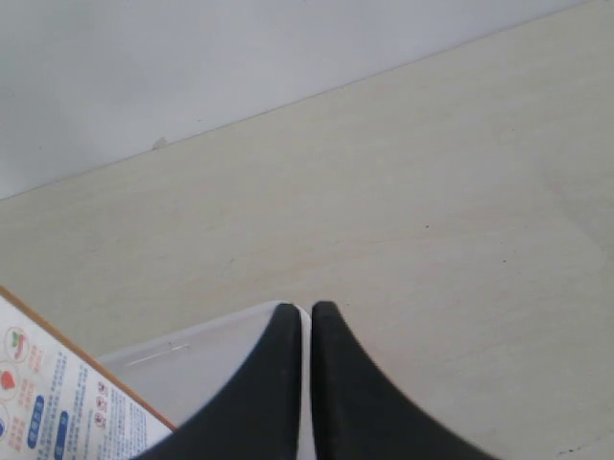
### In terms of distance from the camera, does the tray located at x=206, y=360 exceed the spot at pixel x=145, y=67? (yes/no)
No

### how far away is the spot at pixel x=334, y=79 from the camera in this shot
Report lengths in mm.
523 millimeters

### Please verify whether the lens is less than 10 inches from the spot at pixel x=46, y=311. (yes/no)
No

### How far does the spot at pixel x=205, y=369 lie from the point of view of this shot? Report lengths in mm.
310 millimeters

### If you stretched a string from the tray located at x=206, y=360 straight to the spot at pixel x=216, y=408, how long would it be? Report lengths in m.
0.258 meters

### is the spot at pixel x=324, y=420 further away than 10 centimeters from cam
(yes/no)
No

